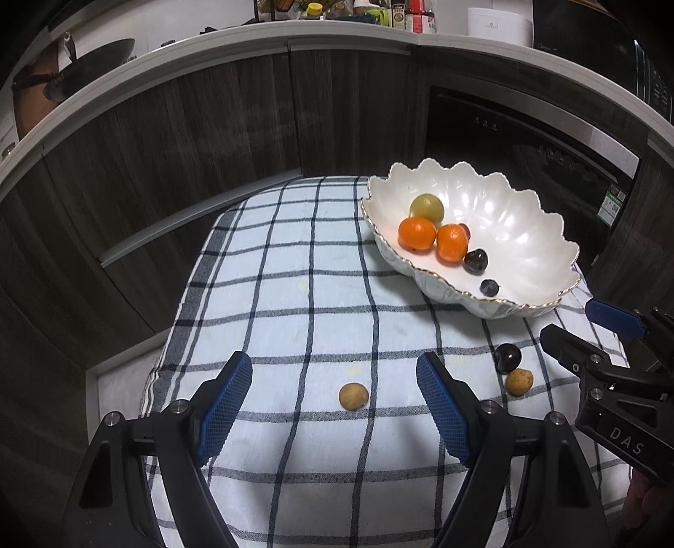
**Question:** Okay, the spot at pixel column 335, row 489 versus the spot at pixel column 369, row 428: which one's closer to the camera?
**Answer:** spot at pixel column 335, row 489

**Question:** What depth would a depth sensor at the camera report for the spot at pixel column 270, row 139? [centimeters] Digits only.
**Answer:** 51.9

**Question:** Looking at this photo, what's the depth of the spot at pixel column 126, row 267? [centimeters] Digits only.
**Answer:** 50.6

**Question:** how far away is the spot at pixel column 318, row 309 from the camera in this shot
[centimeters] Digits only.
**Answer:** 26.2

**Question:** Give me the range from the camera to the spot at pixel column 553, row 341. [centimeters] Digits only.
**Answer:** 11.1

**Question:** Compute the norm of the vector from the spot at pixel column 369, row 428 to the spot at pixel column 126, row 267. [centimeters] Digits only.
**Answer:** 66.9

